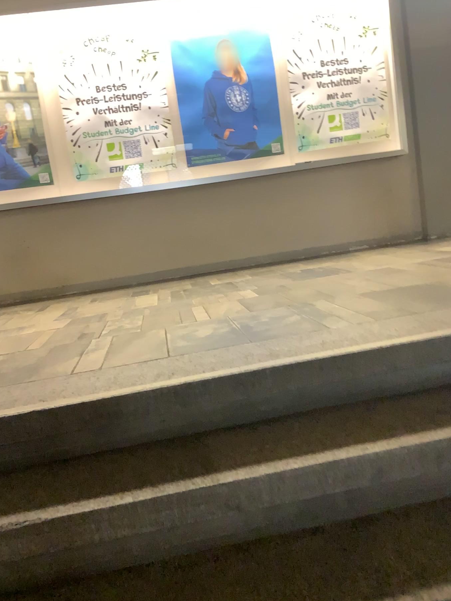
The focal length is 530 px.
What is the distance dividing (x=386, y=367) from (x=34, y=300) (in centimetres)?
349

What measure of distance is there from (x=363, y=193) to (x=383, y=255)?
38.8 inches

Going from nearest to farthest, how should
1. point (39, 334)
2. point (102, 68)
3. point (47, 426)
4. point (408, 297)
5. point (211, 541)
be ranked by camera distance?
point (211, 541) → point (47, 426) → point (408, 297) → point (39, 334) → point (102, 68)

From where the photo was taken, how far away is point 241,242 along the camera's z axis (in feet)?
15.1

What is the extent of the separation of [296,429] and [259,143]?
11.5 ft

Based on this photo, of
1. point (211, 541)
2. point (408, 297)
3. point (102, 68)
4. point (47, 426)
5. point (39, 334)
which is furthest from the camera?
point (102, 68)

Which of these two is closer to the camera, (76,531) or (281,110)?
(76,531)

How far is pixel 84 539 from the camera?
1192 mm

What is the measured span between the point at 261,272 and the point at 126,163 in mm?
1441

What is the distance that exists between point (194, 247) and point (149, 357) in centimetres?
285

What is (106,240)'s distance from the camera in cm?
446

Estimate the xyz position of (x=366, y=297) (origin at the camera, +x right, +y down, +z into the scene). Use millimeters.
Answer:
(603, -13, 2270)

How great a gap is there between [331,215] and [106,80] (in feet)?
7.18

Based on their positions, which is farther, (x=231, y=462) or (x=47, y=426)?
(x=47, y=426)

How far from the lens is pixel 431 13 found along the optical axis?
177 inches

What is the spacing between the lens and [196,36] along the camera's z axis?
14.1 feet

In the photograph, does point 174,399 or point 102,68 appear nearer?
point 174,399

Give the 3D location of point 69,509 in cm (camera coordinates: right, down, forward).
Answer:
(-34, 46, 118)

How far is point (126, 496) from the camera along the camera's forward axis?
1.19 m

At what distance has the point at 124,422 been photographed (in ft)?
4.80

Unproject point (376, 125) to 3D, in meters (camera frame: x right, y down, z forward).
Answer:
(1.31, -1.52, 4.58)

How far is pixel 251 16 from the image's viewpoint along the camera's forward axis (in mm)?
4349

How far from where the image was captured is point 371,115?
4.56 m
